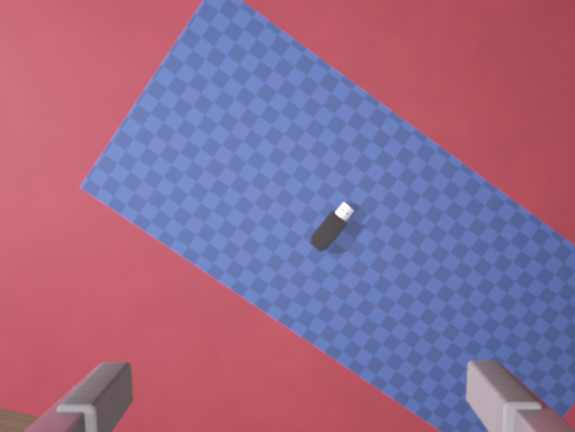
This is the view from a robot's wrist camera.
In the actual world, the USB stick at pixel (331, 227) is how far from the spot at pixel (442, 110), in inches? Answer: It's about 5.5in.
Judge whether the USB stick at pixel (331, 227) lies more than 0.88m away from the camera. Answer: no
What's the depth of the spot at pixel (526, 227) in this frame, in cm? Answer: Roughly 36.2cm from the viewpoint.
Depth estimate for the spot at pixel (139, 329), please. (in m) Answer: The spot at pixel (139, 329) sits about 0.378m away.
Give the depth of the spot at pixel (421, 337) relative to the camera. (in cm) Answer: Around 37.4cm.
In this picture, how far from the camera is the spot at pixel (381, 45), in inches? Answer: Somewhere near 13.7in.
